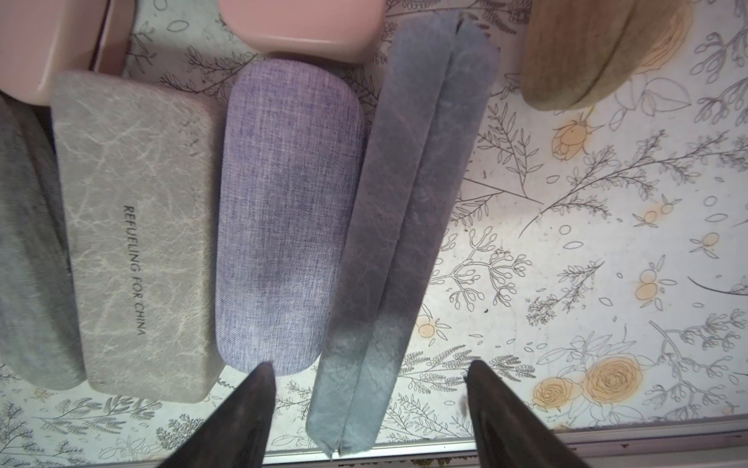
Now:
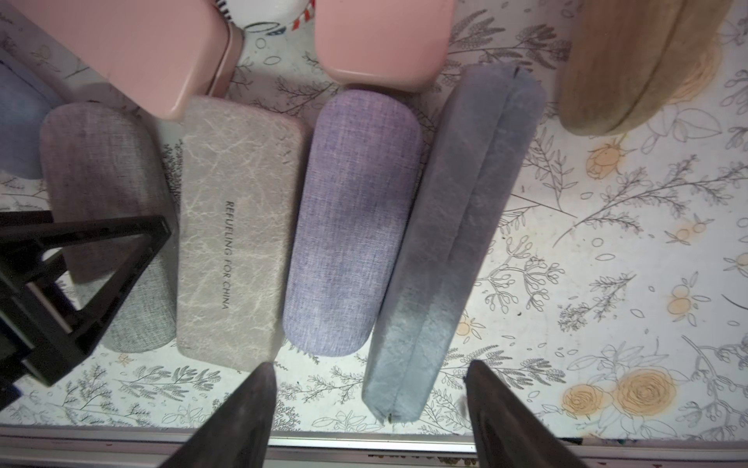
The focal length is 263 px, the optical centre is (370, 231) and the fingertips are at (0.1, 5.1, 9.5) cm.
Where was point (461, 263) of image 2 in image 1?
[407, 271]
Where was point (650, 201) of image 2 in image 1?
[618, 182]
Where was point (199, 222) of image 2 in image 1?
[92, 233]
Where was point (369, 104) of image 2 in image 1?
[293, 77]
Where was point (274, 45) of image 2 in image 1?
[178, 6]
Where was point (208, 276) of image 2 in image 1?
[115, 299]
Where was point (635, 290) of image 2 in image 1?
[604, 278]
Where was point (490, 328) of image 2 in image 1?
[456, 328]
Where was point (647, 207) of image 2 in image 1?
[615, 189]
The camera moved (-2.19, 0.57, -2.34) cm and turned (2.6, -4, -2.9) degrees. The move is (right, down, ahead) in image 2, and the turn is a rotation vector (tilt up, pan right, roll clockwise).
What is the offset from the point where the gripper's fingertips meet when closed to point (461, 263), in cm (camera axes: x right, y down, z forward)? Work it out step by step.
Match in image 1: (407, 271)
Lens distortion: small
With the camera's turn undone = (407, 271) rotated by (-2.6, 4, 2.9) degrees = (424, 286)
Disparity in x = 424 - 461 = -37 px
Pixels from centre = 424 - 370 = 54 px
Depth = (focal length · move right - pixels from centre · move ahead) / disparity = (263 · (-2.19) - 54 · (-2.34)) / (-37) = (-575.97 - (-126.36)) / (-37) = -449.61 / (-37) = 12.2 cm
Right of the camera = (x - centre x) · depth / focal length = (461 - 370) · 12.2 / 263 = 4.2 cm
Down from the camera = (y - centre y) · depth / focal length = (263 - 231) · 12.2 / 263 = 1.5 cm
Offset = (right, down, depth) - fingertips = (4.2, 1.5, 12.2) - (0.1, 5.1, 9.5) = (4.1, -3.6, 2.7) cm
Is that point where the fingertips would close? no
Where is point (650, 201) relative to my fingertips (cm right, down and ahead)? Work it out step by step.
Match in image 1: (618, 182)
Lens distortion: small
With the camera's turn undone = (618, 182) rotated by (-2.6, 4, 2.9) degrees = (655, 205)
Disparity in x = 655 - 650 = 5 px, too small to triangulate
Depth ≈ 17.3 cm
Right of the camera ≈ 18.6 cm
Down from the camera ≈ -1.9 cm
Offset = (right, down, depth) - fingertips = (18.6, -1.9, 17.3) - (0.1, 5.1, 9.5) = (18.5, -7.0, 7.8) cm
Is that point where the fingertips would close? no
